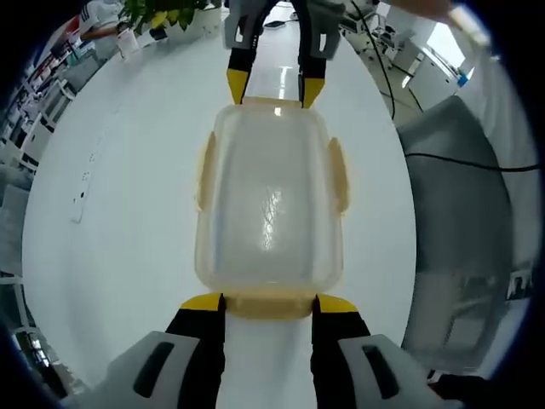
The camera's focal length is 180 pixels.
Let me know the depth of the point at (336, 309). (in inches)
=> 3.3 in
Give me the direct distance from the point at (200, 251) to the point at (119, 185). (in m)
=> 0.183 m
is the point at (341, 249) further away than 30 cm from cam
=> no
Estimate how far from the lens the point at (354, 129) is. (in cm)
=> 25.3 cm
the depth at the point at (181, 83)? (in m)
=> 0.272 m
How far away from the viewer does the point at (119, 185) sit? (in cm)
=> 21.1 cm
